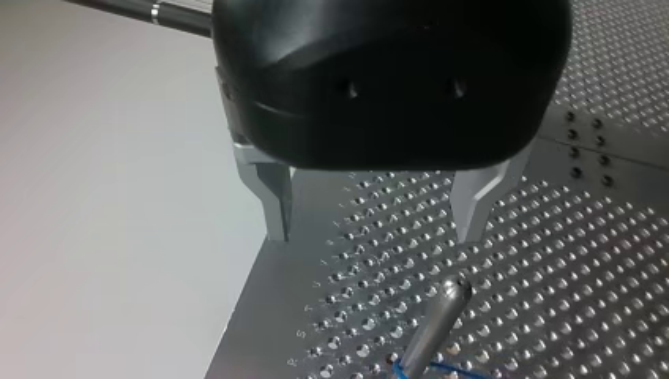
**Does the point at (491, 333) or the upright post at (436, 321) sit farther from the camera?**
The point at (491, 333)

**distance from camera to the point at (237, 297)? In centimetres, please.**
About 34.2 cm

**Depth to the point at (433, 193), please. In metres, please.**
About 0.425 m

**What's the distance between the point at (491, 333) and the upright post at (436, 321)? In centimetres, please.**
About 17.6 cm

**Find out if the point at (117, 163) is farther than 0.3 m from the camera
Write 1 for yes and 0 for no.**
1

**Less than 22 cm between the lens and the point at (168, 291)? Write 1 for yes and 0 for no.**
0

